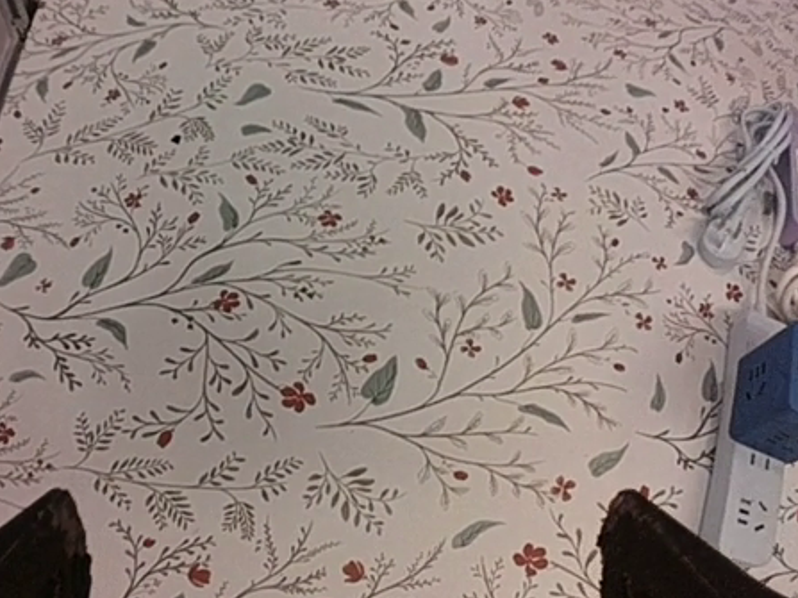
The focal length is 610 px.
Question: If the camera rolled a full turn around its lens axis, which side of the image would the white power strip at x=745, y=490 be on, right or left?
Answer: right

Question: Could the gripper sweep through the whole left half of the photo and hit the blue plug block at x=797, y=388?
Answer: no

